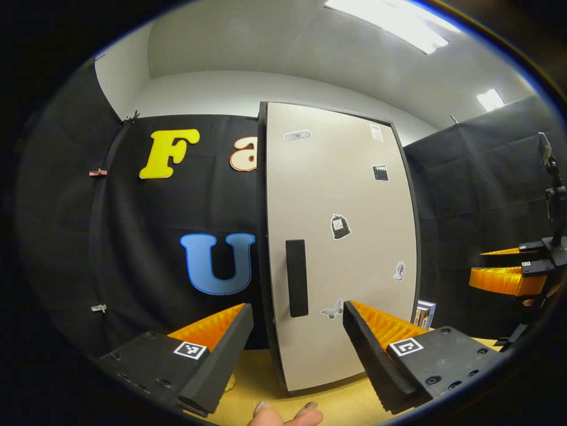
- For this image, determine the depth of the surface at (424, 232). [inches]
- Roughly 39.9 in
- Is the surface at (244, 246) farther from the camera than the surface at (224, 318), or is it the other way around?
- The surface at (244, 246)
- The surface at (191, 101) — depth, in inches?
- Roughly 36.4 in
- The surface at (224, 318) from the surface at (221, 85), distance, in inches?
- Roughly 60.7 in
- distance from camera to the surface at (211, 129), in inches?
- Roughly 35.1 in
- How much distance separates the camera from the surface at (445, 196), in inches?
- Roughly 36.3 in
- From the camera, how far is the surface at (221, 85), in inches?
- Roughly 41.1 in
